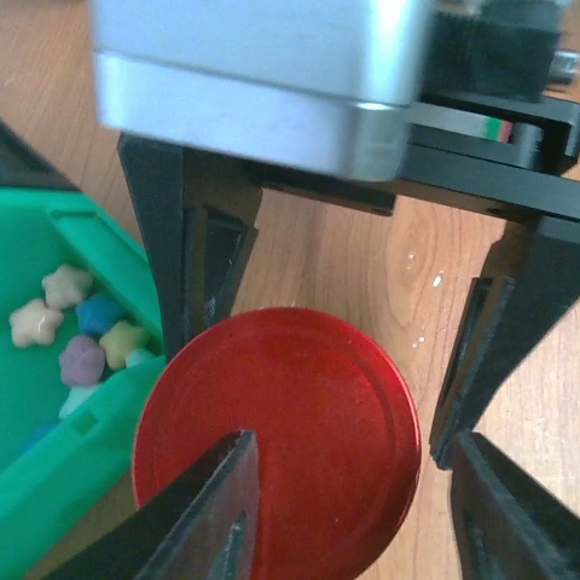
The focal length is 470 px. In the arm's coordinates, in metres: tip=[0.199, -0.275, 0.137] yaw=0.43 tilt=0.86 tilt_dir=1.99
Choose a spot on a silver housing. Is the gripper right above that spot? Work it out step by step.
Silver housing: at (259, 71)
Going straight down, the gripper lands at: (355, 464)
Gap right in the image ≈ -0.013 m
Gap up in the image ≈ 0.042 m
Image right, in the arm's axes = (cos(yaw), sin(yaw)) = (cos(0.43), sin(0.43)) = (0.909, 0.417)
Image up, in the arm's axes = (-sin(yaw), cos(yaw)) = (-0.417, 0.909)
Move = gap right * image right + gap up * image up = -0.013 * (0.909, 0.417) + 0.042 * (-0.417, 0.909) = (-0.029, 0.033) m
New position = tip + move = (0.199, -0.275) + (-0.029, 0.033) = (0.170, -0.242) m
Distance to move = sqrt((-0.029)^2 + 0.033^2) = 0.044 m
Lined up (within 0.02 m)? 0.044 >= 0.02, so no
